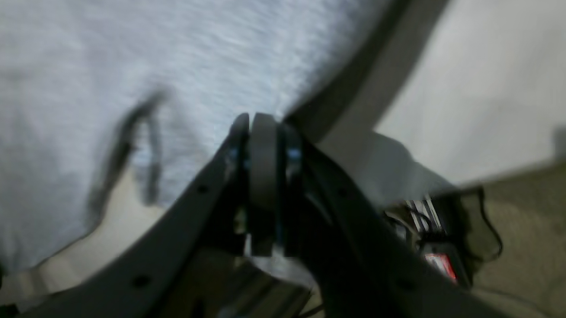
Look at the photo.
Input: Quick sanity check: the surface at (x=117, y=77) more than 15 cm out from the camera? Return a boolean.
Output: true
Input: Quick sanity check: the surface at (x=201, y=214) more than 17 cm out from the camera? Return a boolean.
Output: false
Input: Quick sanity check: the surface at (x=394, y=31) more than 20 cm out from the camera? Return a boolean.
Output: false
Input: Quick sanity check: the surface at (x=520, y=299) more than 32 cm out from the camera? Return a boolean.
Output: true
